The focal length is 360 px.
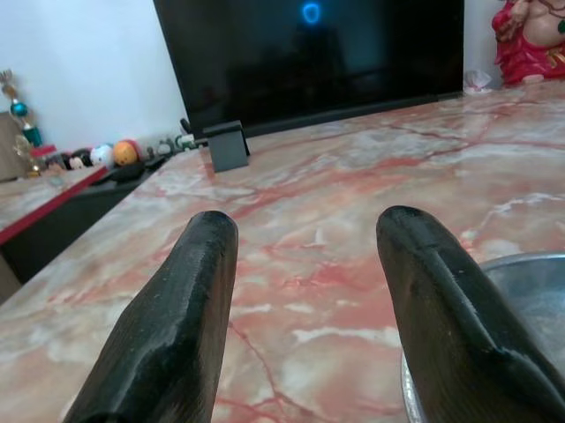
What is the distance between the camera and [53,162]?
1497 millimetres

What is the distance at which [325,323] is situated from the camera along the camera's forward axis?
0.25 m

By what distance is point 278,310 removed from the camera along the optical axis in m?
0.27

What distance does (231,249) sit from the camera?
0.10m

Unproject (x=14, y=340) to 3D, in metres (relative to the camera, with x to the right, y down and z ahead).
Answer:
(-0.235, 0.112, 0.307)

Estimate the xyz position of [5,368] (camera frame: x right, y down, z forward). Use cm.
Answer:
(-21.7, 12.2, 27.5)

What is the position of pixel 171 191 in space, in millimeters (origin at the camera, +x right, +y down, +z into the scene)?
(-195, -33, 606)

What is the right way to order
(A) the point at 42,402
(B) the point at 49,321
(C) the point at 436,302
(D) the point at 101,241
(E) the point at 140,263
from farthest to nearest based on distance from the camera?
(D) the point at 101,241, (E) the point at 140,263, (B) the point at 49,321, (A) the point at 42,402, (C) the point at 436,302

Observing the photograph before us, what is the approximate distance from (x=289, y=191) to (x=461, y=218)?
0.737 feet

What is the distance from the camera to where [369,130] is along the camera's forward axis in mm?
690

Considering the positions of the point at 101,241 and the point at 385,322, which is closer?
the point at 385,322

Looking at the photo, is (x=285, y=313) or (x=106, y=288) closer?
(x=285, y=313)

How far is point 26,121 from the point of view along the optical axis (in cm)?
154.4

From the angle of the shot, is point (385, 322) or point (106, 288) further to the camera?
point (106, 288)

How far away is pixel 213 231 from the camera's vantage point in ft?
0.29

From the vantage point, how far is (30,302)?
36.0cm

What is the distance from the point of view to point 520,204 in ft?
1.10

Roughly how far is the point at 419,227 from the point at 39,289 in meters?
0.43

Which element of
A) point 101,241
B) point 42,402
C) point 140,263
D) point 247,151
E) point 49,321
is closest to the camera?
point 42,402

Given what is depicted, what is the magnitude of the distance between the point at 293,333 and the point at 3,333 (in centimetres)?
27.1

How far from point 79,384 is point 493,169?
1.495 ft

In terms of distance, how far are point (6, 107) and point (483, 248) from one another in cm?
190.5

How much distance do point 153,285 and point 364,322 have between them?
0.654ft
